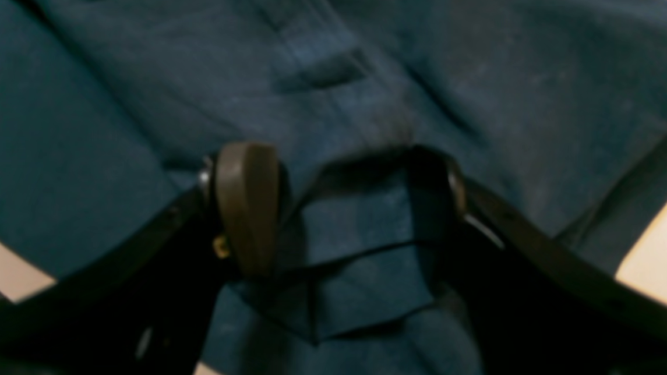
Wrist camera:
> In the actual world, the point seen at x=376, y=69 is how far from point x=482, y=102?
~36 millimetres
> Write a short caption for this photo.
A close-up of crumpled dark blue fabric with a gripper's dark fingers in front of it.
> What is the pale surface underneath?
The pale surface is under the dark, crumpled cloth.
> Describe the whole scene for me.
A dark blue piece of cloth lies folded and wrinkled, filling most of the view. Two blurry dark gripper fingers reach in from the lower left and lower right. Small patches of a pale surface show near the edges.
